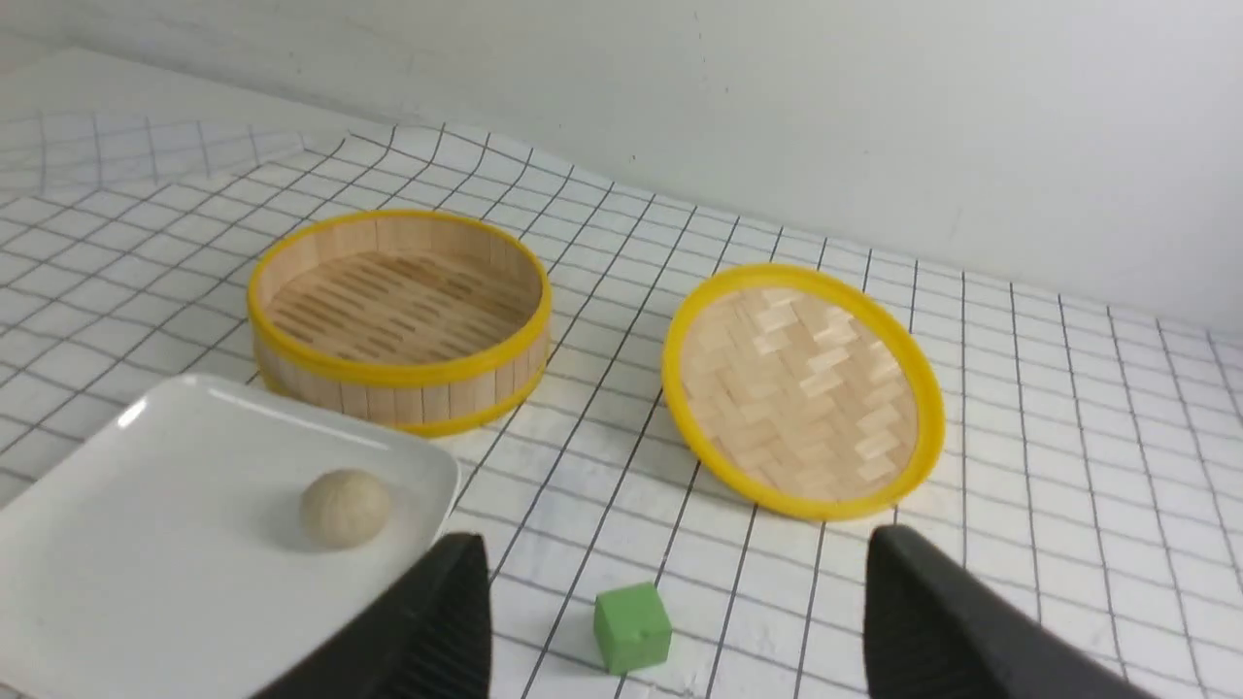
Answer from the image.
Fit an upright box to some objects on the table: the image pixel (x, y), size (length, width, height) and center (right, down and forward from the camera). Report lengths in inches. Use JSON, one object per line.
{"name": "green block", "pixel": [633, 627], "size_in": [1.4, 1.3, 1.4], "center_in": [0.2, 6.4, 19.7]}

